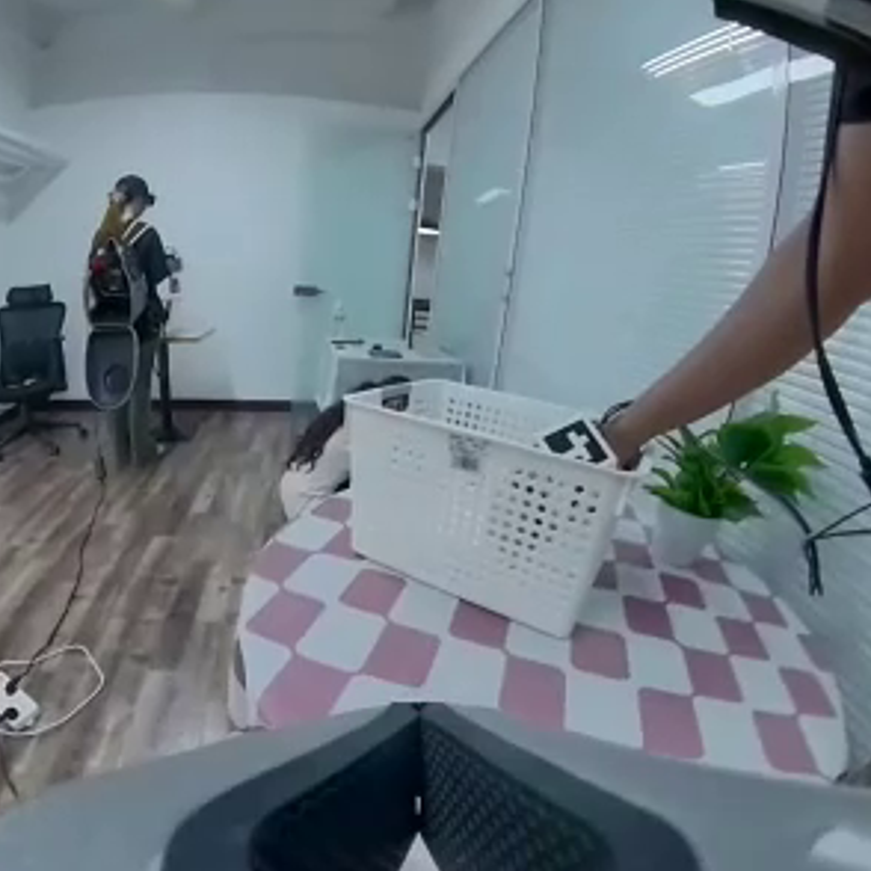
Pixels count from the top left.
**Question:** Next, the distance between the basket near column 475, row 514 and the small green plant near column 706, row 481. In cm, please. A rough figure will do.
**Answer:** The vector from the basket near column 475, row 514 to the small green plant near column 706, row 481 has a length of 41cm.

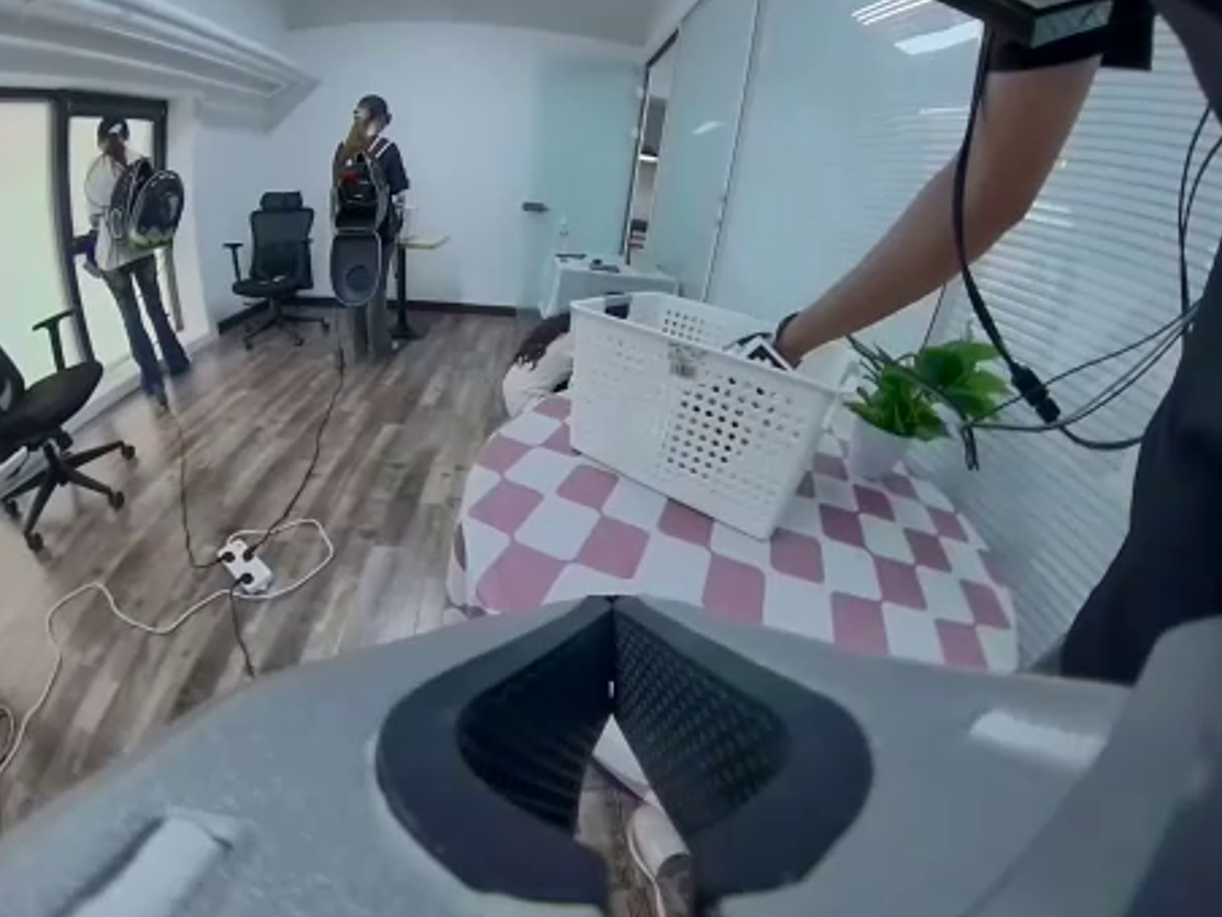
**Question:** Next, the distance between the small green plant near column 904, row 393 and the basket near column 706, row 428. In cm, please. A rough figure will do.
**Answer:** The vector from the small green plant near column 904, row 393 to the basket near column 706, row 428 has a length of 40cm.

